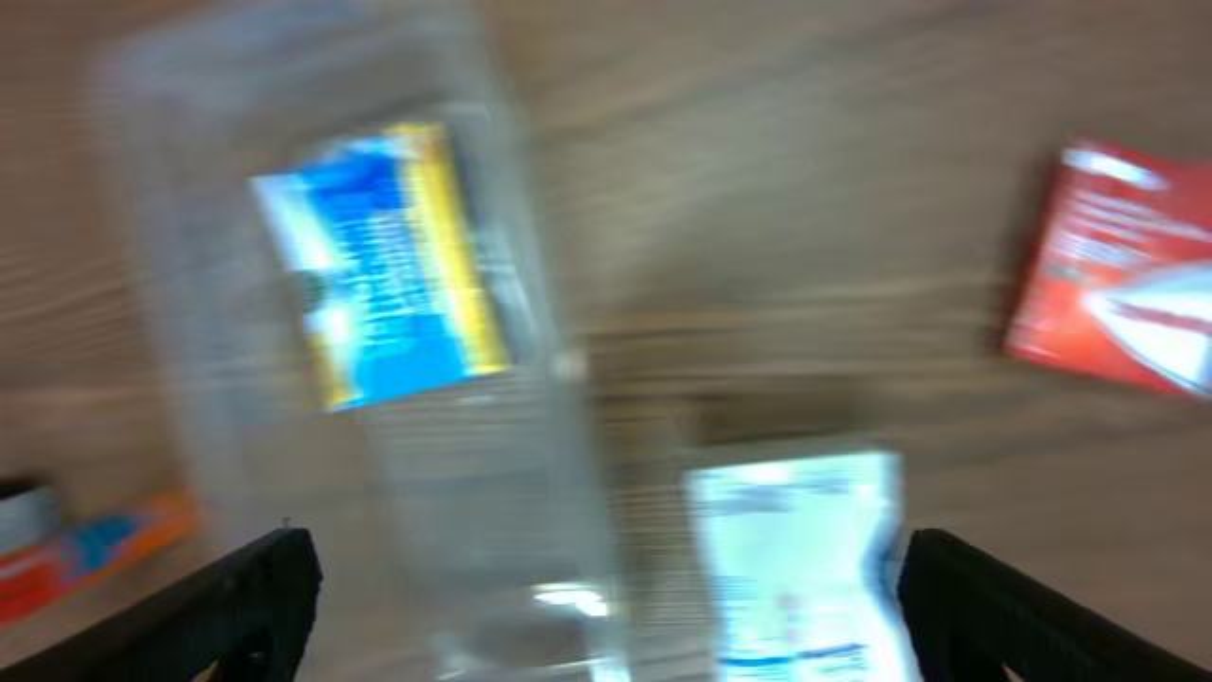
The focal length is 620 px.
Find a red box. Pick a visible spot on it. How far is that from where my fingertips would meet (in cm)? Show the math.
Where the fingertips would meet: pixel (599, 564), depth ≈ 9.5 cm
Red box: pixel (1112, 319), depth ≈ 24.0 cm
Forward = object depth − fingertip depth = 24.0 − 9.5 = 14.5 cm
Right of the fingertips ≈ 20.3 cm
Down from the fingertips ≈ -4.2 cm
Distance = √(forward² + right² + down²) = √(14.5² + 20.3² + (-4.2)²) = 25.3 cm
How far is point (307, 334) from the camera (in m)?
0.328
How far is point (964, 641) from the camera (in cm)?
7.9
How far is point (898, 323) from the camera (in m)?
0.281
